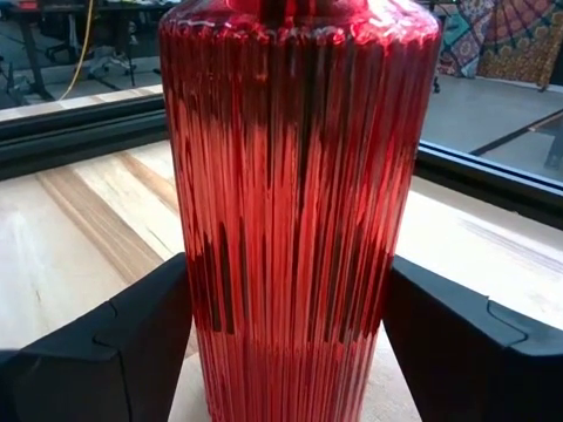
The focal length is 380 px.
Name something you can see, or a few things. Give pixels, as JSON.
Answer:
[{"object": "ribbed red glass vase", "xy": [297, 211]}]

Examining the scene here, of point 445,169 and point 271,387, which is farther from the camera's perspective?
point 445,169

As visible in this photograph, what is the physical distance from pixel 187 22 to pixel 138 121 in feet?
0.90

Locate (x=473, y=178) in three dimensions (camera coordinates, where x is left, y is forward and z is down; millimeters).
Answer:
(-122, 250, -21)

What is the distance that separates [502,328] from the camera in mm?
68

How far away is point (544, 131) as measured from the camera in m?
2.86

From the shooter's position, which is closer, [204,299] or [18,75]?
[204,299]

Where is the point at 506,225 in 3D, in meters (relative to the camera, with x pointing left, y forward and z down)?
(-0.128, 0.225, 0.008)

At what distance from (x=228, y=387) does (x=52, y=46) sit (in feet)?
14.29

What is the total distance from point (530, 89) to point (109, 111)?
4603mm

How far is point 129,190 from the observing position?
244 millimetres

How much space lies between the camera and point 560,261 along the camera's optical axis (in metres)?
0.20

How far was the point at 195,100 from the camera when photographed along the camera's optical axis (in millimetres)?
63

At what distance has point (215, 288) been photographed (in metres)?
0.08

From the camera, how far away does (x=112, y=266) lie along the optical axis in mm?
178

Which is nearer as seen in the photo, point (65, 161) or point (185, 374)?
point (185, 374)

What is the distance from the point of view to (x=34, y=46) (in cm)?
327.9
